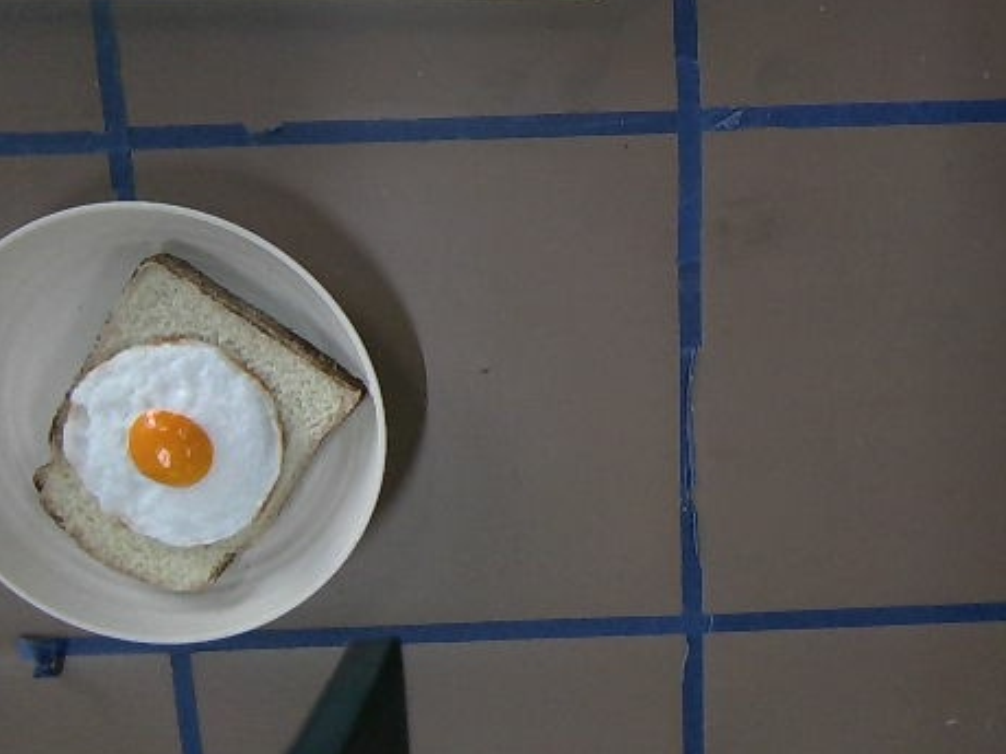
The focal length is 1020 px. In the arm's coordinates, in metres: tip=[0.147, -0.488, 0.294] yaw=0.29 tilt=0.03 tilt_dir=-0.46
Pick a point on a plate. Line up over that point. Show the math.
Plate: at (12, 331)
Spot straight below the gripper: (646, 331)
Gap right in the image ≈ -0.275 m
Gap up in the image ≈ 0.009 m
Image right, in the arm's axes = (cos(yaw), sin(yaw)) = (cos(0.29), sin(0.29)) = (0.958, 0.286)
Image up, in the arm's axes = (-sin(yaw), cos(yaw)) = (-0.286, 0.958)
Move = gap right × image right + gap up × image up = -0.275 × (0.958, 0.286) + 0.009 × (-0.286, 0.958) = (-0.266, -0.070) m
New position = tip + move = (0.147, -0.488) + (-0.266, -0.070) = (-0.119, -0.558) m
Distance to move = √((-0.266)² + (-0.070)²) = 0.275 m
Lined up before the move (within 0.02 m)? 0.275 ≥ 0.02, so no
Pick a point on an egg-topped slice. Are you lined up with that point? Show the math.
Egg-topped slice: at (173, 436)
Spot straight below the gripper: (646, 331)
Gap right in the image ≈ -0.200 m
Gap up in the image ≈ -0.034 m
Image right, in the arm's axes = (cos(yaw), sin(yaw)) = (cos(0.29), sin(0.29)) = (0.958, 0.286)
Image up, in the arm's axes = (-sin(yaw), cos(yaw)) = (-0.286, 0.958)
Move = gap right × image right + gap up × image up = -0.200 × (0.958, 0.286) + (-0.034) × (-0.286, 0.958) = (-0.182, -0.090) m
New position = tip + move = (0.147, -0.488) + (-0.182, -0.090) = (-0.035, -0.578) m
Distance to move = √((-0.182)² + (-0.090)²) = 0.203 m
Lined up (within 0.02 m)? 0.203 ≥ 0.02, so no
